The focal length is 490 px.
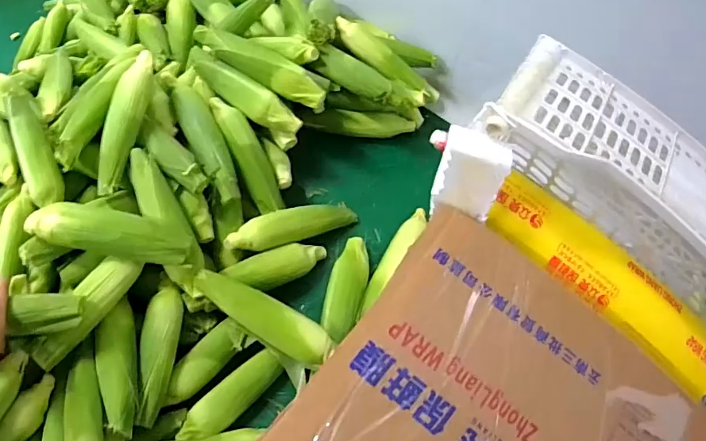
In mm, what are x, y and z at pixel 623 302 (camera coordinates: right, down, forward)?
(342, 92, 534)

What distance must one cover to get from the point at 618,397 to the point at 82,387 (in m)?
0.665

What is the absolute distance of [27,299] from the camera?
0.509 m

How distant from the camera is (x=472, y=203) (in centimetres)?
54.3

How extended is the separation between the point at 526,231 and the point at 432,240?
132 mm

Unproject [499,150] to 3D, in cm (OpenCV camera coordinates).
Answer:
(14.9, -7.0, 47.4)

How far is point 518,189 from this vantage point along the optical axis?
23.20 inches

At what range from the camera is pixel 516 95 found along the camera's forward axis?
47.1cm

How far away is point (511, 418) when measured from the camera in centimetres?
44.4

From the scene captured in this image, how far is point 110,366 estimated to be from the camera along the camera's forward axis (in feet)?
1.892

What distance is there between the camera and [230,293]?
652 millimetres

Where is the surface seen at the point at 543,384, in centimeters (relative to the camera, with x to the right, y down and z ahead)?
(20.5, 16.2, 46.3)

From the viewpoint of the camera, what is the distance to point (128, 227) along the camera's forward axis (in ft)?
1.947

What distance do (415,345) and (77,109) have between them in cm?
58.5

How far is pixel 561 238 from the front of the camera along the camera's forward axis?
56.6 cm
